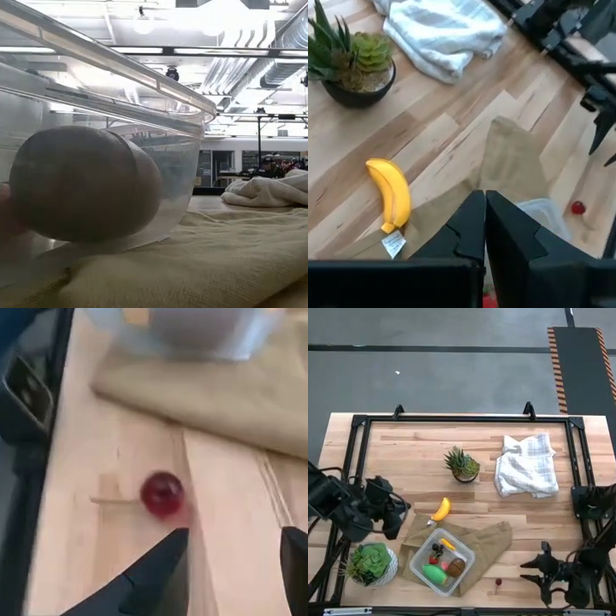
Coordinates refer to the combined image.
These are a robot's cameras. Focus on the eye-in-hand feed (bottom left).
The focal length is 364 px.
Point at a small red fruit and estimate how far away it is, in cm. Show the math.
Location: (162, 494)
Opposite edges: (146, 478), (180, 511)
Apparent size = √((180 - 146)² + (511 - 478)²) = 47 px
True size ≈ 2.4 cm
Distance = focal length × true size / apparent size = 364 × 2.4 / 47 = 18.6 cm
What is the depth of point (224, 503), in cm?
19.2
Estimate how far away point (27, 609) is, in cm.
18.0
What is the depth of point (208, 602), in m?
0.161
